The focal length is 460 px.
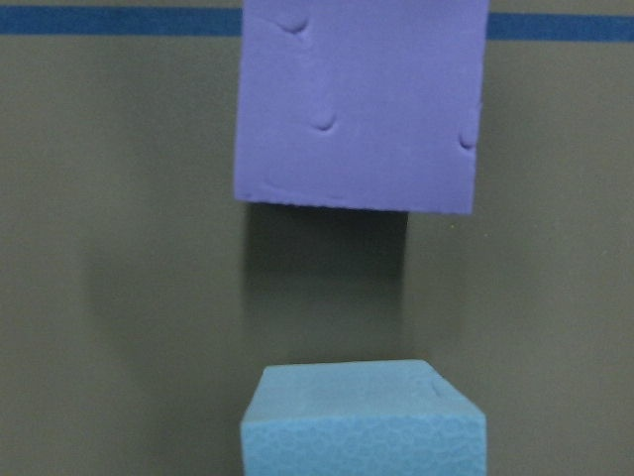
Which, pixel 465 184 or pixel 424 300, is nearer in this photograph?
pixel 465 184

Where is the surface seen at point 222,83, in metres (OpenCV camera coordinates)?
(-0.035, -0.056, 0.169)

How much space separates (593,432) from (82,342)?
20.9cm

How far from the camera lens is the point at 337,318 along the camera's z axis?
0.179 meters

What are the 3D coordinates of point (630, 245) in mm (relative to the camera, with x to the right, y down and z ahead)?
(128, 4, 185)

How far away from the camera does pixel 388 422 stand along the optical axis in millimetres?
113

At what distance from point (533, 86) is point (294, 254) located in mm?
114

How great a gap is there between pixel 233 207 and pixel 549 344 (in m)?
0.138

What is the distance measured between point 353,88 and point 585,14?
0.125 metres

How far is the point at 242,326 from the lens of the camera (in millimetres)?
176

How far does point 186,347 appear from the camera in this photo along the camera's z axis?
0.175 metres

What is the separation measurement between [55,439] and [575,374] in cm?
20.8

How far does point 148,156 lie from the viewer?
0.169 metres

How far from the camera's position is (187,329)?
0.175 meters

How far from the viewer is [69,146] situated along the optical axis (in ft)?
0.548

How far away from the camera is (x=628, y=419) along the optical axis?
191mm

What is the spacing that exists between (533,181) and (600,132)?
0.034 meters

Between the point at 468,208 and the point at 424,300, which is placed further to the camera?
the point at 424,300

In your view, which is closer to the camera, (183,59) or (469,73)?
(469,73)

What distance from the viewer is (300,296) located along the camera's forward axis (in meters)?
0.177

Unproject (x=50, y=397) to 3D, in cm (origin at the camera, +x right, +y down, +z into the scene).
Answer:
(-10.1, 6.1, 17.3)
